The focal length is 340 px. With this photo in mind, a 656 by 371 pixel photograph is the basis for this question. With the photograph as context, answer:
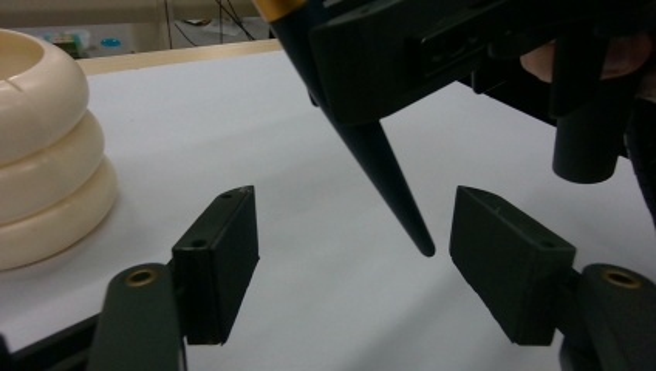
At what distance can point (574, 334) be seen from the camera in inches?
2.53

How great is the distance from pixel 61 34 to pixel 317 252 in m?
2.323

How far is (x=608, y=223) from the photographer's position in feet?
1.010

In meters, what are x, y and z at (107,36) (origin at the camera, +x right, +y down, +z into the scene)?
(-1.347, -0.914, 2.036)

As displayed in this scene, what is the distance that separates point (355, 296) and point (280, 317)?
4.7 cm

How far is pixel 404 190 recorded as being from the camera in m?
0.105

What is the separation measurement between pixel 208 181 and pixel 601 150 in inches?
9.50

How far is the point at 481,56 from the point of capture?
0.080m

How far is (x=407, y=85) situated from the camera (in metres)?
0.077

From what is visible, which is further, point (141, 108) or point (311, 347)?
point (141, 108)

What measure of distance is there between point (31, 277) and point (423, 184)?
0.282 metres

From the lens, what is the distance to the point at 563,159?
153mm

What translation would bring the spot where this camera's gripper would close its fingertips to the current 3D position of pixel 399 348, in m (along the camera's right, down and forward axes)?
(0.031, 0.083, 0.072)

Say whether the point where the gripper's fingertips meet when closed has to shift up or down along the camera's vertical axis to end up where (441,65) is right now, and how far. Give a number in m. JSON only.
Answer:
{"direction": "up", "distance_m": 0.035}

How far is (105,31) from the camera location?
2011 mm

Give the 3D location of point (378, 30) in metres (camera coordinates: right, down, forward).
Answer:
(0.010, -0.032, 0.068)

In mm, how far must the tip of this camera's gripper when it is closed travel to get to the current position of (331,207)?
150

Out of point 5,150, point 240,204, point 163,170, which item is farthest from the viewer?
point 163,170

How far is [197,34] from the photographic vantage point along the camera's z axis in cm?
207.1

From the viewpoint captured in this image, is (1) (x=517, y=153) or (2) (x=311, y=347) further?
(1) (x=517, y=153)

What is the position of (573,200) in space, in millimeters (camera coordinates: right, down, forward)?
(241, 14, 327)

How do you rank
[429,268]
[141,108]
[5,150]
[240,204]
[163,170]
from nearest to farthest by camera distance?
[240,204] < [5,150] < [429,268] < [163,170] < [141,108]

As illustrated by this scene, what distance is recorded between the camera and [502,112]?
18.15 inches

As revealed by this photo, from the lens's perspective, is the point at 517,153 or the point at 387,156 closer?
the point at 387,156

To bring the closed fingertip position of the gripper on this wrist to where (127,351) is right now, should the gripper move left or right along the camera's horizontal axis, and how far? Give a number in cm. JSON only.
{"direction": "left", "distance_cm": 3.9}

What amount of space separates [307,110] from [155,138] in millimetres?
158

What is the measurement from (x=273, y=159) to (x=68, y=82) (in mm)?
157
